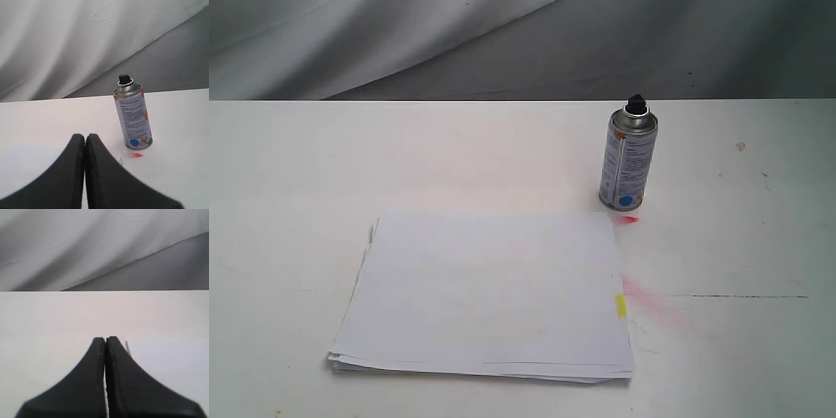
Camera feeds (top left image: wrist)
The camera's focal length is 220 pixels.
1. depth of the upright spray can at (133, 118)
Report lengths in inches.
17.6 in
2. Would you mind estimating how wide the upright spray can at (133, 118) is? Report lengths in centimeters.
5.7 cm
